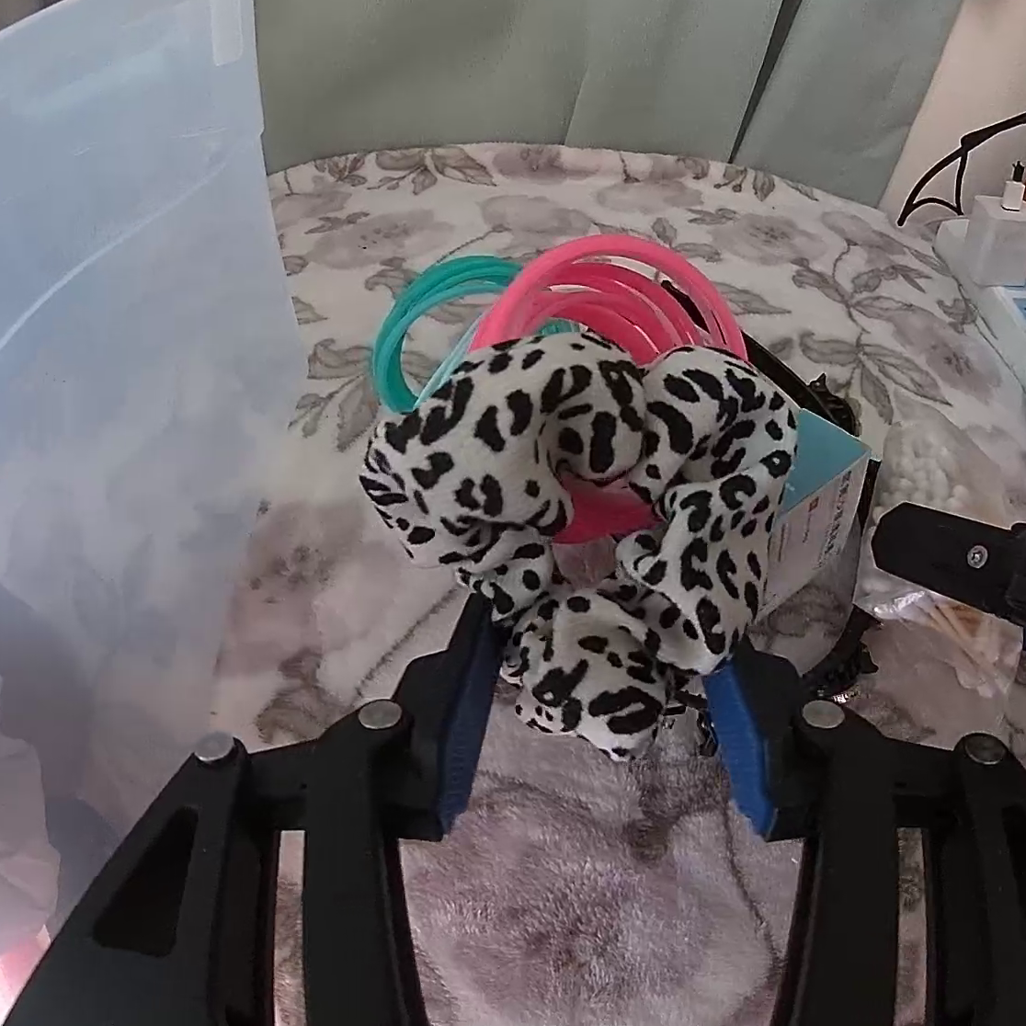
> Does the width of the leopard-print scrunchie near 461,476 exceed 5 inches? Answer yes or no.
no
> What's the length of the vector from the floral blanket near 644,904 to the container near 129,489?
6.2 inches
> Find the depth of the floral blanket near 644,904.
4.3 inches
